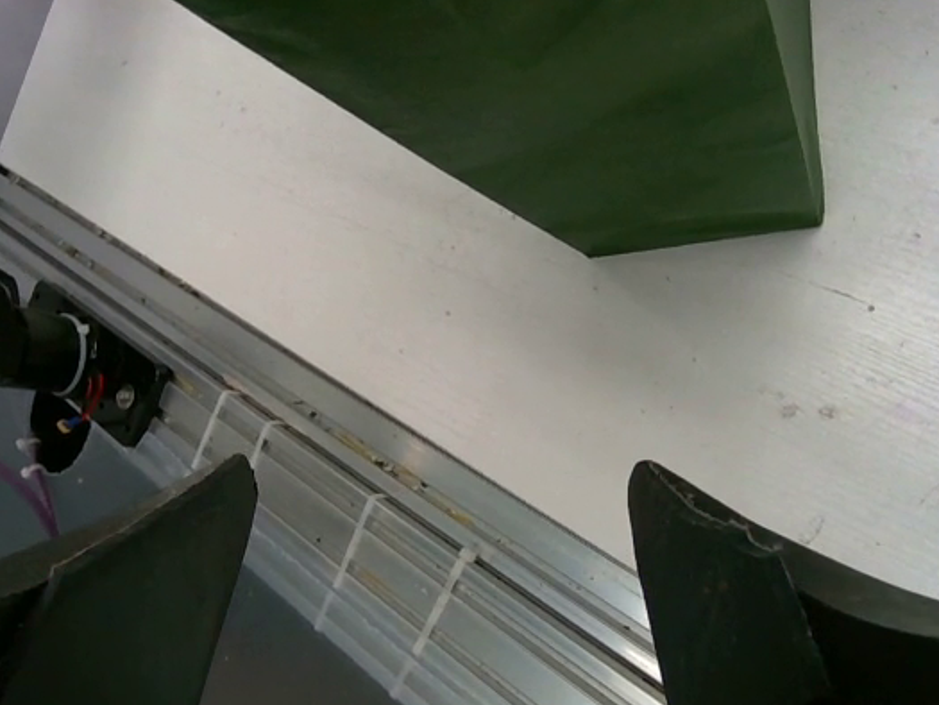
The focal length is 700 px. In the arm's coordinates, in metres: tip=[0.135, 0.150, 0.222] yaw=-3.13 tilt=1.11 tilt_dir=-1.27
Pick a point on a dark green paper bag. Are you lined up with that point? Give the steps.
Dark green paper bag: pixel (621, 97)
Spot straight below the gripper: (679, 488)
Offset right in the image ≈ 0.027 m (measured in the arm's xy plane; from this camera angle, the point appears left of the landing spot)
Offset up in the image ≈ 0.106 m
Image right, in the arm's axes = (cos(yaw), sin(yaw)) = (cos(-3.13), sin(-3.13)) = (-1.000, -0.012)
Image up, in the arm's axes = (-sin(yaw), cos(yaw)) = (0.012, -1.000)
Move = offset right × image right + offset up × image up = 0.027 × (-1.000, -0.012) + 0.106 × (0.012, -1.000) = (-0.026, -0.106) m
New position = tip + move = (0.135, 0.150) + (-0.026, -0.106) = (0.109, 0.044) m
Length of the move = √((-0.026)² + (-0.106)²) = 0.109 m
Lined up (within 0.02 m)? 0.109 ≥ 0.02, so no
